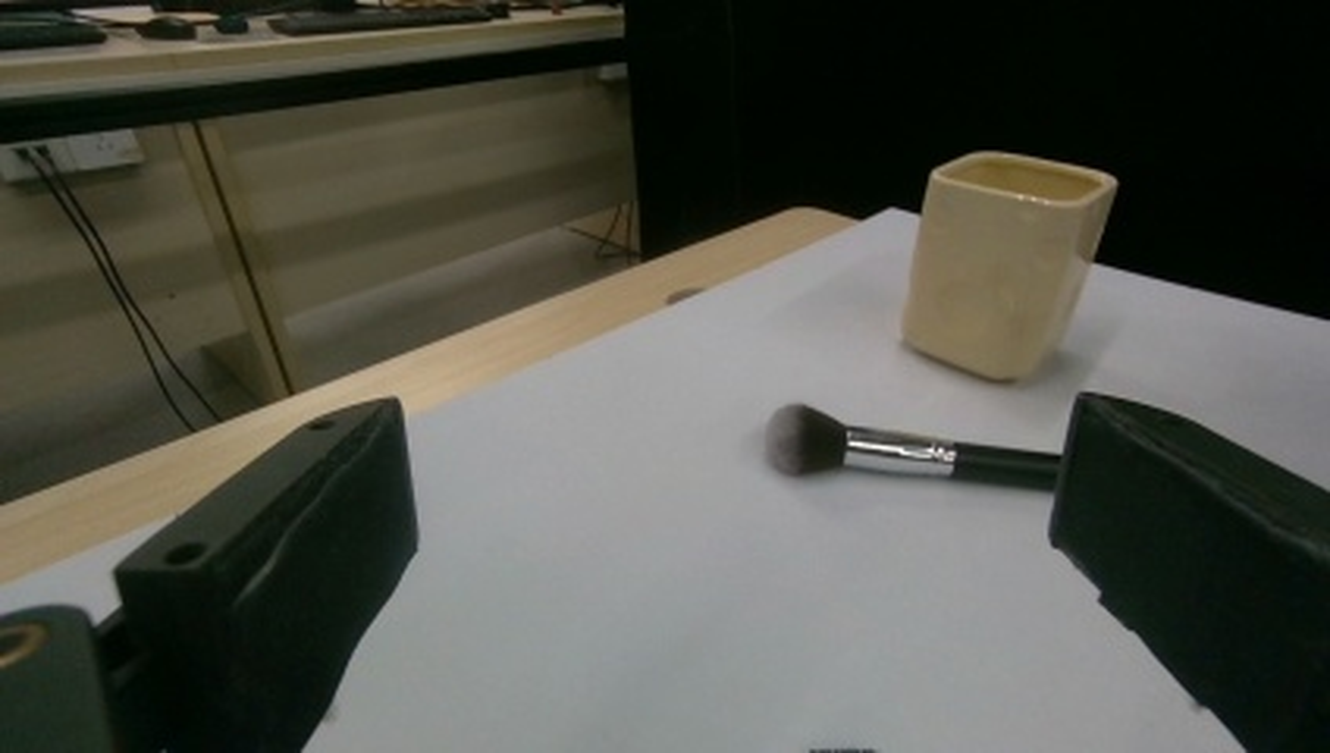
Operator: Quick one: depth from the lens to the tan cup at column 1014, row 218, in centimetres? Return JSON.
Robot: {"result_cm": 34.3}
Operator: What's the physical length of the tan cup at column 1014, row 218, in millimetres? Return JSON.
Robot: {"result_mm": 131}
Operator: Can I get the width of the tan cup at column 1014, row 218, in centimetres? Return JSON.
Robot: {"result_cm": 8.9}
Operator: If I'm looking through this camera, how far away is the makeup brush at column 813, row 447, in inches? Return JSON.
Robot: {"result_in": 12.5}
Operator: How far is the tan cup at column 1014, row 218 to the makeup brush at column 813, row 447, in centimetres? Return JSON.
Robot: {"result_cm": 15.8}
